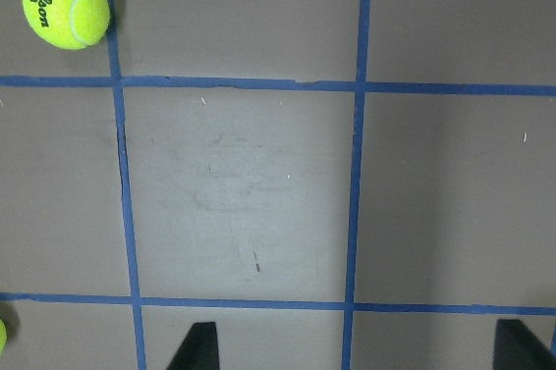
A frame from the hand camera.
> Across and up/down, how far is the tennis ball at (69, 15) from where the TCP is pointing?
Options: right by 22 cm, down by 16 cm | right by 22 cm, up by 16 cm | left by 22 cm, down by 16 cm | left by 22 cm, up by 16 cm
left by 22 cm, up by 16 cm
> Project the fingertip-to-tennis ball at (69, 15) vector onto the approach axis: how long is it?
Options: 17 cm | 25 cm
25 cm
